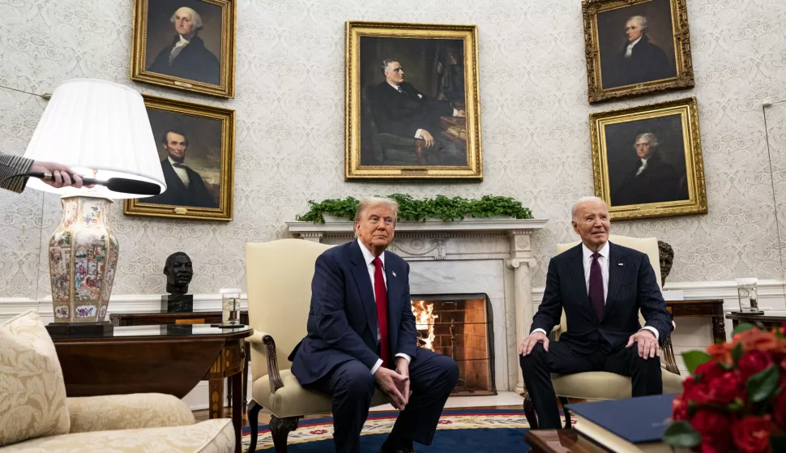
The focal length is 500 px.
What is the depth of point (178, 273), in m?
4.328
